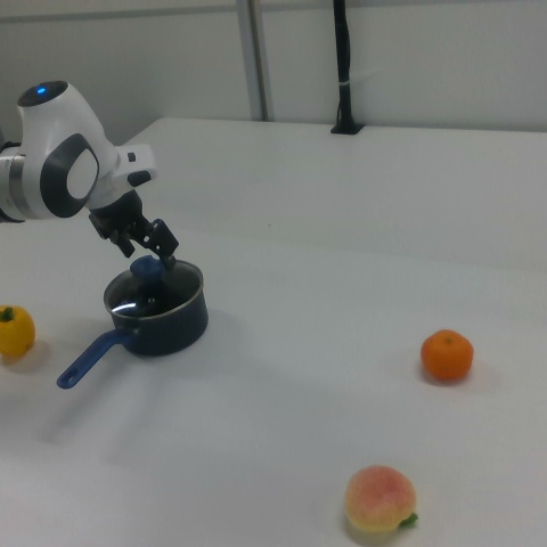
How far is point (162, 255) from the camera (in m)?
1.08
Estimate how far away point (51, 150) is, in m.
0.86
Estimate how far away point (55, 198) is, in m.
0.86
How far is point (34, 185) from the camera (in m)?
0.85
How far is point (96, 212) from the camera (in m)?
1.01
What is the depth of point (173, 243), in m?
1.07
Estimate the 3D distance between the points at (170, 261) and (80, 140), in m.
0.28
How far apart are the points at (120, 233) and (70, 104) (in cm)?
26.1
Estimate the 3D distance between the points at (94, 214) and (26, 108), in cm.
20.1
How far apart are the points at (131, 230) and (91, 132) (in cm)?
19.1
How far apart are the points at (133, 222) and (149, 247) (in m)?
0.05
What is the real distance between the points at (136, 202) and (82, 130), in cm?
16.0
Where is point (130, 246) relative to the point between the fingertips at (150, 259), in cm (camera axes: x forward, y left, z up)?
1.8, 3.7, 2.1
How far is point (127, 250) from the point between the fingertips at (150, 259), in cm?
4.6
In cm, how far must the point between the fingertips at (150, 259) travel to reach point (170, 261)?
5.9
